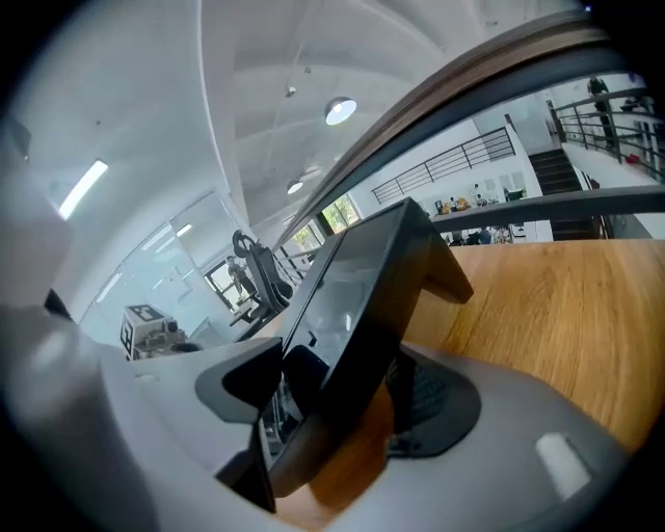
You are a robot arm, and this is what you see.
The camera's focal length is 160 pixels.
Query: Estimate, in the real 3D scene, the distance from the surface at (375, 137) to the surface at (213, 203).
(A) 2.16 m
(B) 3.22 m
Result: B
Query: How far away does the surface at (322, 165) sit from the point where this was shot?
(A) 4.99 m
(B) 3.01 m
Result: A
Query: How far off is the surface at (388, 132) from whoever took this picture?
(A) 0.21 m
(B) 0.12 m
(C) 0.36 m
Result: A
